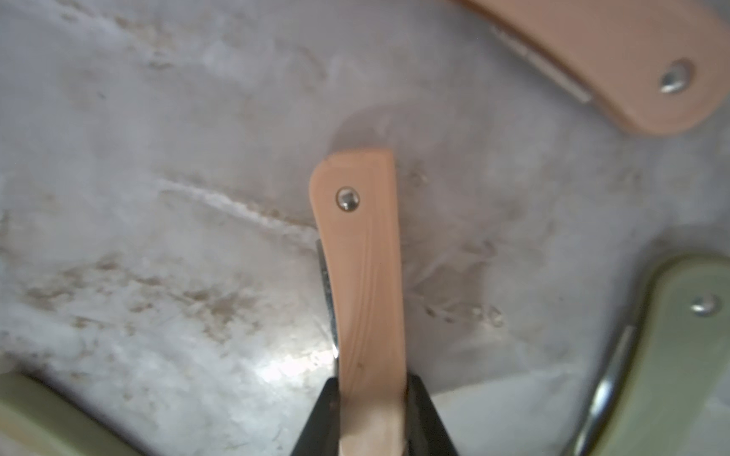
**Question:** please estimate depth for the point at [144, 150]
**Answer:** 8.4cm

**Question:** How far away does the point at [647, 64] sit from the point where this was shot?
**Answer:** 5.7cm

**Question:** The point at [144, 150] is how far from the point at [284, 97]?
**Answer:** 4.5cm

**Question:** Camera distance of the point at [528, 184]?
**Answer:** 7.2cm

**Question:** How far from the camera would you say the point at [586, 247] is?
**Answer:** 7.4cm

